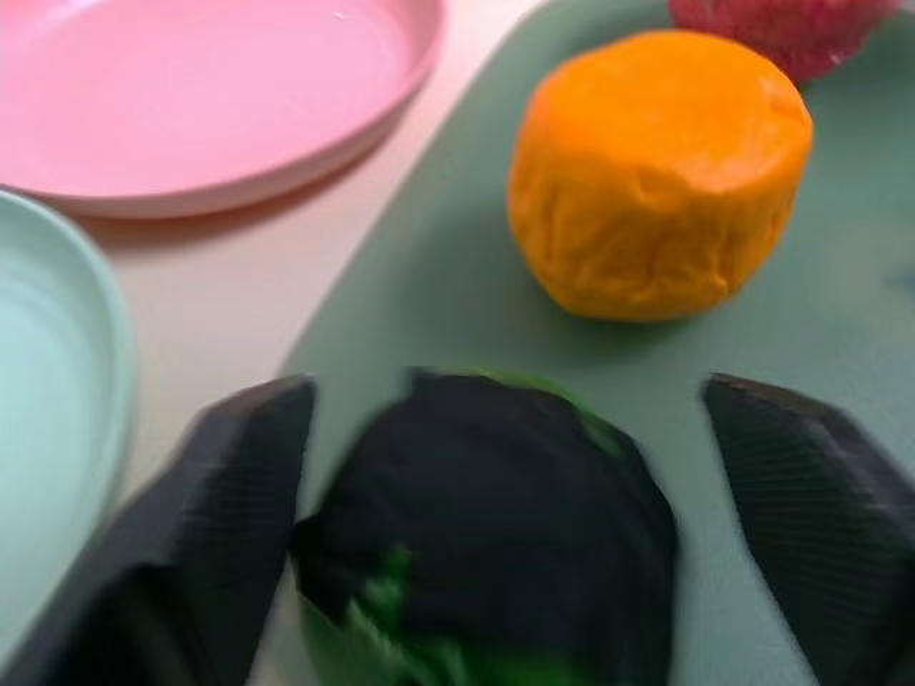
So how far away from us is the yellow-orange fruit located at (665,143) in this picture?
Roughly 11.5 centimetres from the viewpoint.
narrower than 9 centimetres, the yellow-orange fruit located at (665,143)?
Yes
